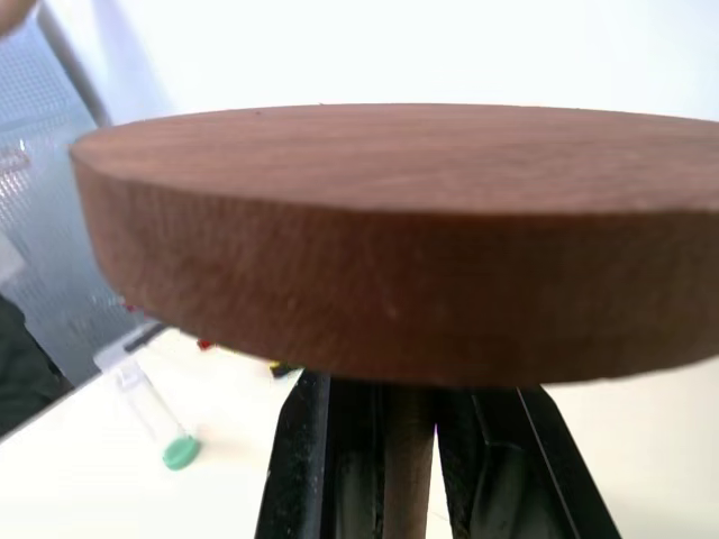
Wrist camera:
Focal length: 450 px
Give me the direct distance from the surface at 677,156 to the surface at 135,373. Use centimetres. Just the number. 44.1
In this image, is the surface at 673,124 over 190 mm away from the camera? nope
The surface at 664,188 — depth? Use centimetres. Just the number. 4.3
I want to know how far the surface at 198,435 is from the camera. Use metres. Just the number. 0.463
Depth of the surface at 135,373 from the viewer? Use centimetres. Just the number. 40.6
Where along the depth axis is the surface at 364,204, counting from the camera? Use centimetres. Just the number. 3.7
